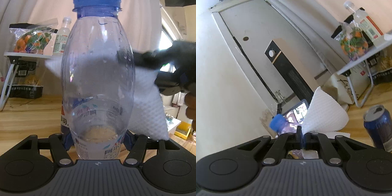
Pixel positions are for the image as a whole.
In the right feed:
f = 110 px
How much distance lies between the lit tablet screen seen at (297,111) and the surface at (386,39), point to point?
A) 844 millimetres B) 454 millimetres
B) 454 millimetres
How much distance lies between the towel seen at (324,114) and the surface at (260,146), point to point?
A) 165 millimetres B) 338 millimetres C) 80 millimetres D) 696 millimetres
C) 80 millimetres
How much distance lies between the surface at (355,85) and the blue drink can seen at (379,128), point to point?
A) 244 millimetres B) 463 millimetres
B) 463 millimetres
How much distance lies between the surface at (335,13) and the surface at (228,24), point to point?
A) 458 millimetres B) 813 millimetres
B) 813 millimetres
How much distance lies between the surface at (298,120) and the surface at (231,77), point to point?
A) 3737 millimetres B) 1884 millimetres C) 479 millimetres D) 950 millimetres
C) 479 millimetres
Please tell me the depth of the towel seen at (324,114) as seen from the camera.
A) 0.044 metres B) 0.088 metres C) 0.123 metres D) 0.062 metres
C) 0.123 metres
